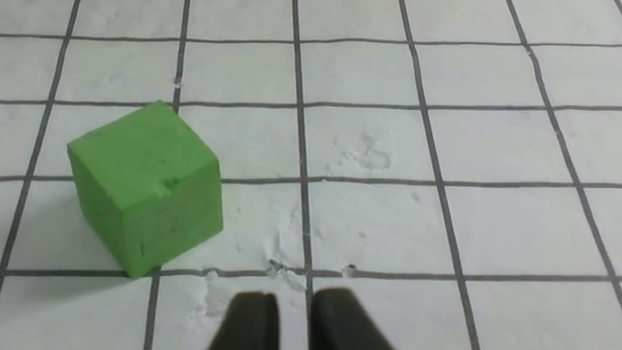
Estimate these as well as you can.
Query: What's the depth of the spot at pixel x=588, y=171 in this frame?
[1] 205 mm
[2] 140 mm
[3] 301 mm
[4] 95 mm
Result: [3] 301 mm
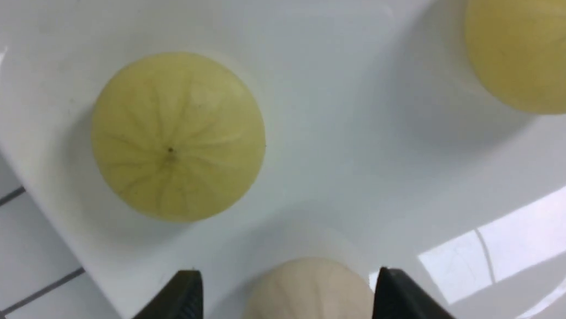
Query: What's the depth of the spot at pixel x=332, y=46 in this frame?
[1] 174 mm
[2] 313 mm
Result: [1] 174 mm
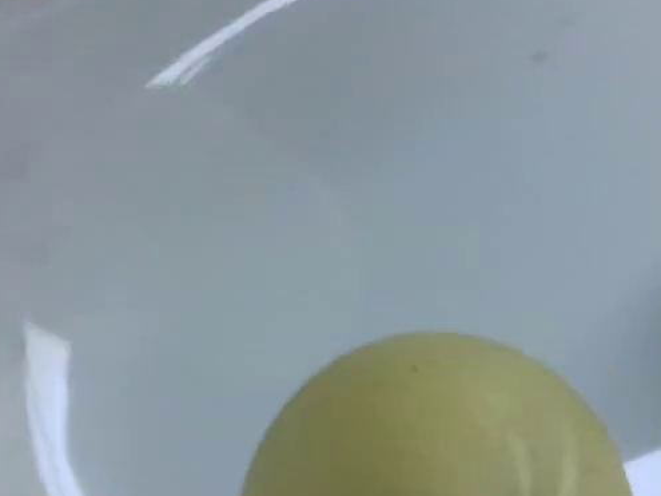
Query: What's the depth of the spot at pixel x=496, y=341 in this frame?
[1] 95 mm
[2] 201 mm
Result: [2] 201 mm
